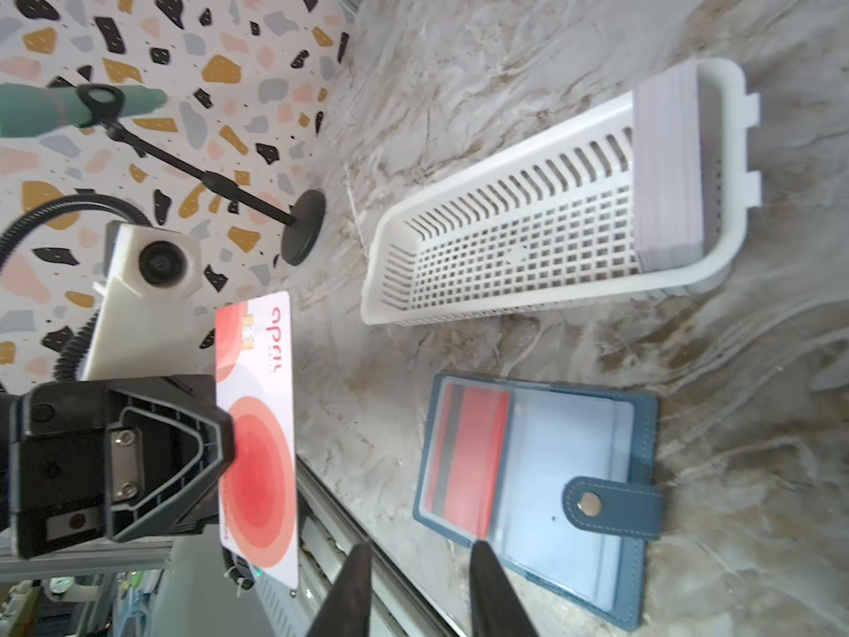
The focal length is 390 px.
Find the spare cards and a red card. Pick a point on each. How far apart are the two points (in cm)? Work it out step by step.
Spare cards: at (668, 173), depth ≈ 16.6 cm
Red card: at (468, 459), depth ≈ 26.2 cm
Offset in the image plane ≈ 15.9 cm
Depth offset = 26.2 − 16.6 = 9.6 cm
Straight-line distance = √(offset in the image plane² + depth offset²) = √(15.9² + 9.6²) = 18.6 cm
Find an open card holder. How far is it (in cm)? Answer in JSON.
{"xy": [566, 453], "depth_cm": 21.8}
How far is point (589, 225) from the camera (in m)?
0.248
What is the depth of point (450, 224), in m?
0.348
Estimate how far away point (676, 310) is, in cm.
20.3
